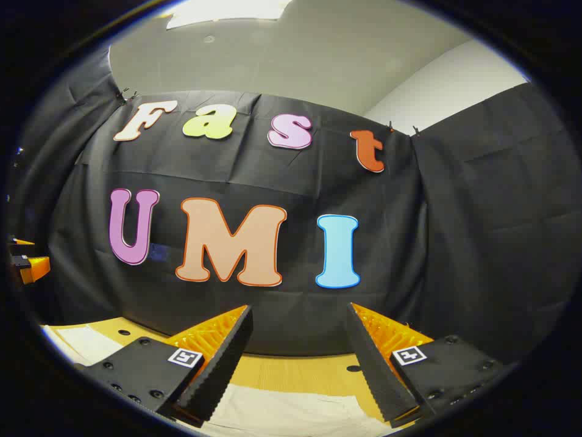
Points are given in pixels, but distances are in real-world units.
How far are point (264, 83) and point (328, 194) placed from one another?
4.880ft

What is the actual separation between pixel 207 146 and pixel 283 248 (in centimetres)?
49.2

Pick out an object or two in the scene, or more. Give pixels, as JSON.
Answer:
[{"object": "trousers", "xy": [85, 342]}]

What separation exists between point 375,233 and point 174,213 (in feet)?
2.39

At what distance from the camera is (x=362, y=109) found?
1.68m

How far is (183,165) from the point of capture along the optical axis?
57.9cm

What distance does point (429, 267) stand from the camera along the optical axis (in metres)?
0.74

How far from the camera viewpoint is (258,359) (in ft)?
1.66

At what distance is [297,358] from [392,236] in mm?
668

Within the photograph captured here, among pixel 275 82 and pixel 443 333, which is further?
pixel 275 82

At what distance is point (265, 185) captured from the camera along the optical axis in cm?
63.3

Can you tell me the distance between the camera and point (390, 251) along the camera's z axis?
70.2cm

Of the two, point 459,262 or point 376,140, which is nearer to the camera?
point 459,262

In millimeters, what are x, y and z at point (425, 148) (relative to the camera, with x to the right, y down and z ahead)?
(776, -472, 873)

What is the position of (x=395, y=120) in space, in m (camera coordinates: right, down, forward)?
(0.846, -0.920, 1.240)

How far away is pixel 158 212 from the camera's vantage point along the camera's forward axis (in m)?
0.53

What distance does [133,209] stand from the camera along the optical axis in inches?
20.11

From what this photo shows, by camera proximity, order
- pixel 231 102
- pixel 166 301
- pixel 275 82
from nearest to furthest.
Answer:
1. pixel 166 301
2. pixel 231 102
3. pixel 275 82
